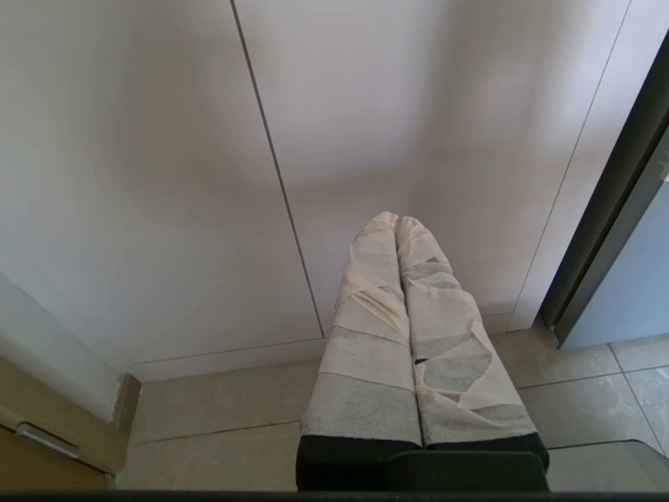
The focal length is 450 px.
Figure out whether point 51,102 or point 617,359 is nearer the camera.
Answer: Point 51,102.
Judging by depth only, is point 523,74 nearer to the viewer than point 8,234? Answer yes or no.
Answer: Yes.
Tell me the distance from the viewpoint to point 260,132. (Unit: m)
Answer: 0.614 m.
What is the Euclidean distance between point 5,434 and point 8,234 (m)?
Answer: 0.308 m.
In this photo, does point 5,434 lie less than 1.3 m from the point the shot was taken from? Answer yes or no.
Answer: Yes.
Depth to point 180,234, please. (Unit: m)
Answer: 0.741 m.
